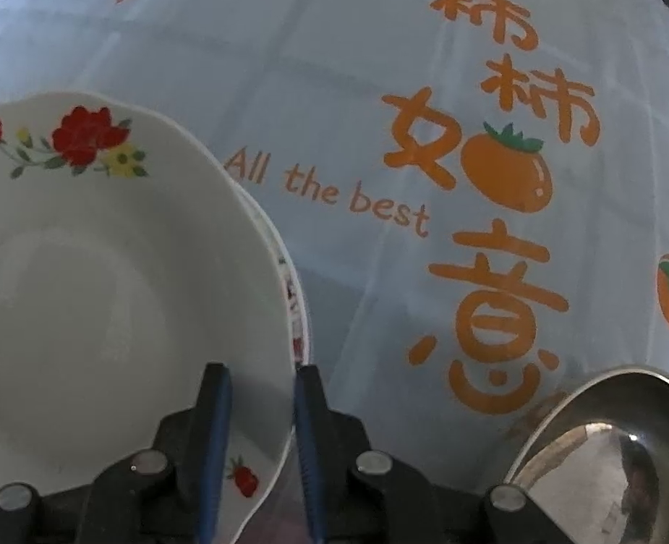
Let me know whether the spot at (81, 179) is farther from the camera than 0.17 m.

no

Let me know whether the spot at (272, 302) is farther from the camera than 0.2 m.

no

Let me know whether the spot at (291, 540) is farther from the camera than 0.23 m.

no

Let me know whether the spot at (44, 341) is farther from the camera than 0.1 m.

yes

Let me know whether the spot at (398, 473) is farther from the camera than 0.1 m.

no

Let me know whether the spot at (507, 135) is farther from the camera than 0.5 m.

no

